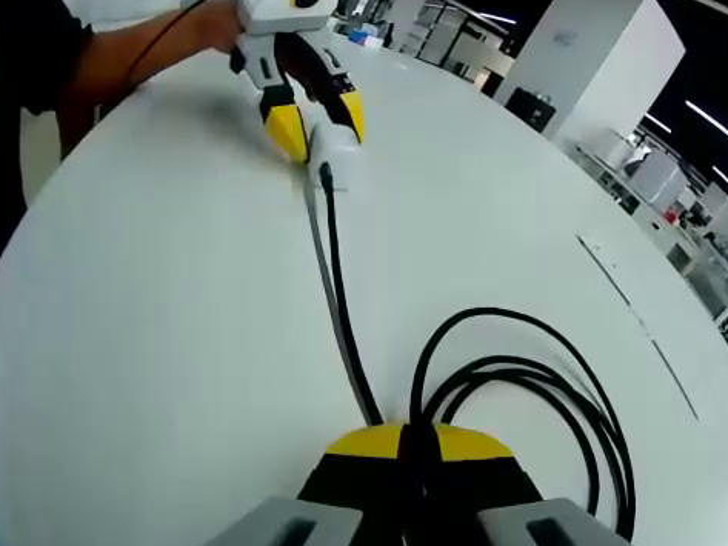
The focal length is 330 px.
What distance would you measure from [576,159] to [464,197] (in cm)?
299.6

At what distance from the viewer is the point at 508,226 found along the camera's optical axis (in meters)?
0.31

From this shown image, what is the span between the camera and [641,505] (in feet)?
0.36

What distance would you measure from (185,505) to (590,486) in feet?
0.64

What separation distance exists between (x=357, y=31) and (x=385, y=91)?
0.99m

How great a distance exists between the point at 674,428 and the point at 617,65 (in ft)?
10.46

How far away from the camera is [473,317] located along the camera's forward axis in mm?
191

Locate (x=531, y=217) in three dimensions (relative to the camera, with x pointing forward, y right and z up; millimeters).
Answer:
(353, 200, 69)

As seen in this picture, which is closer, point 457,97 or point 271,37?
point 271,37

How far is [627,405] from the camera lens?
0.569ft

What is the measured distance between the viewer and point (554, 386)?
0.17 metres

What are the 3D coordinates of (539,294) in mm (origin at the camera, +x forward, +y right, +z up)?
(236, 141, -17)

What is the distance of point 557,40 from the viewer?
2.15 meters

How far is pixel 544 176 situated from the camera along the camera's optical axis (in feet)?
1.81

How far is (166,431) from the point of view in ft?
0.31

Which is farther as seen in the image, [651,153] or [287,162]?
[651,153]

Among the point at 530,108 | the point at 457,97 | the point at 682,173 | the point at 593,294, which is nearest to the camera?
the point at 593,294

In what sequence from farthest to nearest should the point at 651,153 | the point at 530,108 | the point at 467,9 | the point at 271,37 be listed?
the point at 467,9
the point at 530,108
the point at 651,153
the point at 271,37

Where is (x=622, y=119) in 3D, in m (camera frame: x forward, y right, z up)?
(2.194, 2.457, 1.592)

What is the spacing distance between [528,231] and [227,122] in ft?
1.09

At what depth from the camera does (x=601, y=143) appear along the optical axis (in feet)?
6.72

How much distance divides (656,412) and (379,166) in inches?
13.59

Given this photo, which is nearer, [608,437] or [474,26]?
[608,437]
